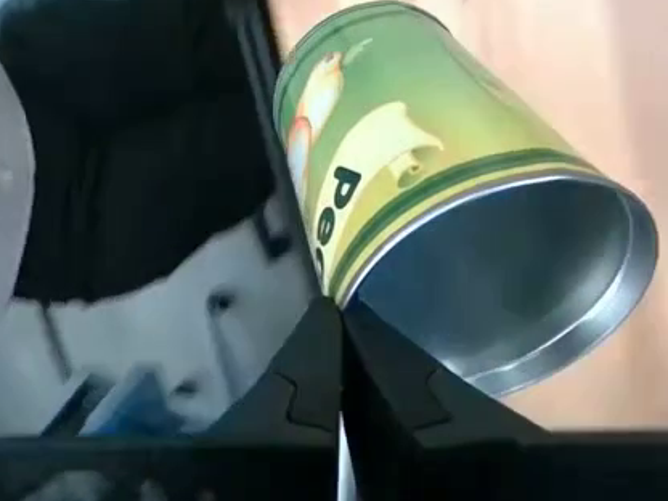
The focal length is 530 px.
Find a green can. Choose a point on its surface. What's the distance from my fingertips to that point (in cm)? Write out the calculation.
Where the fingertips would meet: pixel (342, 327), depth ≈ 10.9 cm
Green can: pixel (476, 232), depth ≈ 13.2 cm
Ahead = object depth - fingertip depth = 13.2 - 10.9 = 2.3 cm
Right of the fingertips ≈ 3.6 cm
Down from the fingertips ≈ -2.0 cm
Distance = sqrt(ahead^2 + right^2 + down^2) = sqrt(2.3^2 + 3.6^2 + (-2.0)^2) = 4.7 cm
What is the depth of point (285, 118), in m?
0.15
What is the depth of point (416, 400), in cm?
6.5
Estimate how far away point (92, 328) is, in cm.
166.2
